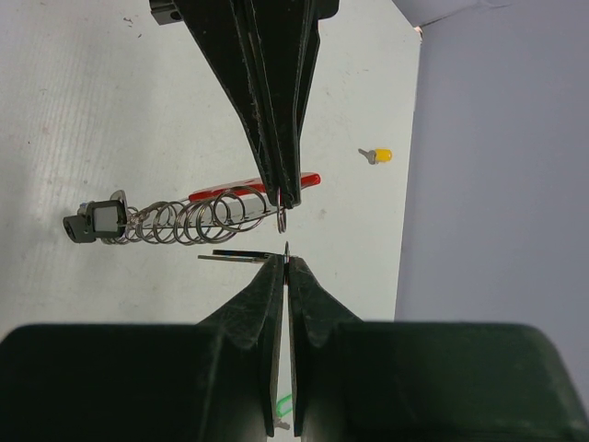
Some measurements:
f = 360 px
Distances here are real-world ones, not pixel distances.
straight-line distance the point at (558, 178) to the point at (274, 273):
646 mm.
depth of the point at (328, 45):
585 mm.
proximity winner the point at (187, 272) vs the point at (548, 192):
The point at (187, 272).
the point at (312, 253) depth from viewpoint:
547 mm.
